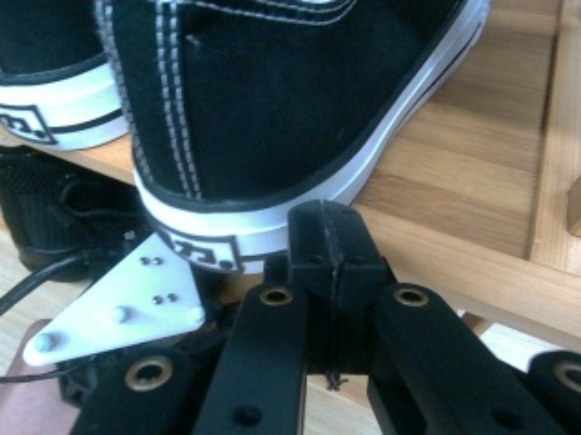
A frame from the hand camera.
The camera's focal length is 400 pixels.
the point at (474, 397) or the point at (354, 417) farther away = point at (354, 417)
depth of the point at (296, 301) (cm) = 7.2
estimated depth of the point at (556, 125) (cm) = 15.9
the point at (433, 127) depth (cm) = 16.6
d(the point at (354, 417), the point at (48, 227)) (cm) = 25.5
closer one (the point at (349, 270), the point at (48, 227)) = point at (349, 270)
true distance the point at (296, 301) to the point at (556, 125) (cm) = 14.6
